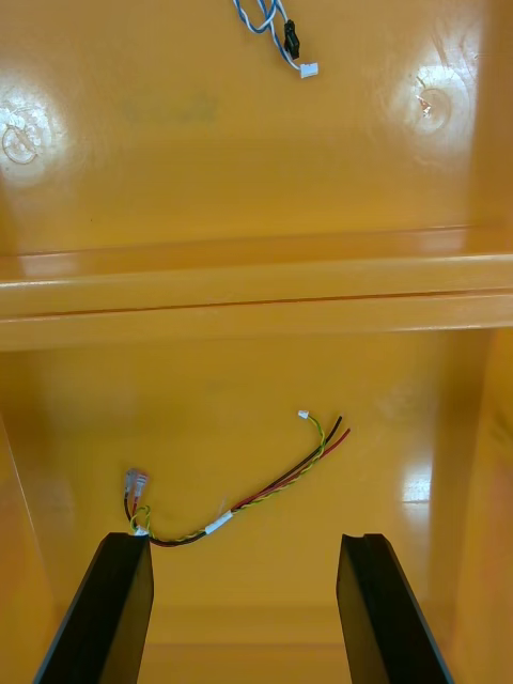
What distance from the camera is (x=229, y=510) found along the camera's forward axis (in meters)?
0.285

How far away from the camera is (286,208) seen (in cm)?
22.1

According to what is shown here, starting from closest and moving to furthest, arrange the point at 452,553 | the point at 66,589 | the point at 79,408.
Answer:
the point at 79,408, the point at 452,553, the point at 66,589

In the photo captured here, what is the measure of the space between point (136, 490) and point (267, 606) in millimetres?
137

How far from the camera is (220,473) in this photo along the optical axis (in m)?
0.276

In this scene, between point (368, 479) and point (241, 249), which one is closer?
point (241, 249)

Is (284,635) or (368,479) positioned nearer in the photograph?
(368,479)

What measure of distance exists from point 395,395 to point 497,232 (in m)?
0.105

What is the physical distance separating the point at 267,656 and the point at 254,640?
1.4 cm

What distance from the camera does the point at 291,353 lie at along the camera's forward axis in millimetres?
248

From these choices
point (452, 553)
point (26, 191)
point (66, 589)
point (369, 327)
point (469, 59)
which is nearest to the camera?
point (369, 327)

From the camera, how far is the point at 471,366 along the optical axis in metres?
0.246

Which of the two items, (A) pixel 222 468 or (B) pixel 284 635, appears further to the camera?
(B) pixel 284 635

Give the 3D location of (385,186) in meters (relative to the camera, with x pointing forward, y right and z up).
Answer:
(0.216, 0.071, 0.080)

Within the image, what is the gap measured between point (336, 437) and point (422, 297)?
124 mm

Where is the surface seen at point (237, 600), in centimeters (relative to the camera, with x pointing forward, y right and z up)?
(31.1, -0.7, -19.2)

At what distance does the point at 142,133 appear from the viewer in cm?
21.2

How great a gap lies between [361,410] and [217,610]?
193mm

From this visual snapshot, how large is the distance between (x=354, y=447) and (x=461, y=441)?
6.7 cm

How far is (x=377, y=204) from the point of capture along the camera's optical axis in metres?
0.219

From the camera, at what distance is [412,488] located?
0.902 ft

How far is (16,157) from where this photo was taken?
0.716 ft

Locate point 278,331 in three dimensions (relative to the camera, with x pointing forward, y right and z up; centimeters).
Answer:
(17.6, 1.3, 0.4)
